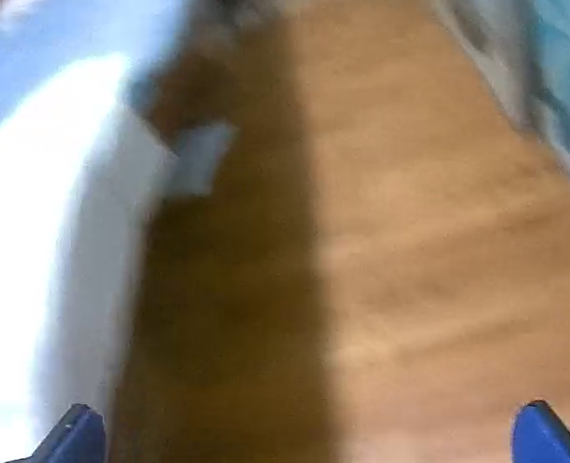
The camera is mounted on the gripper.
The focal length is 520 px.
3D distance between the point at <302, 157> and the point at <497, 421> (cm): 79.4
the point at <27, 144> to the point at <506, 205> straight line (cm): 83.4
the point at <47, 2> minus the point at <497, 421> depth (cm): 92.3
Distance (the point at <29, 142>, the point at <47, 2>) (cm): 137.4
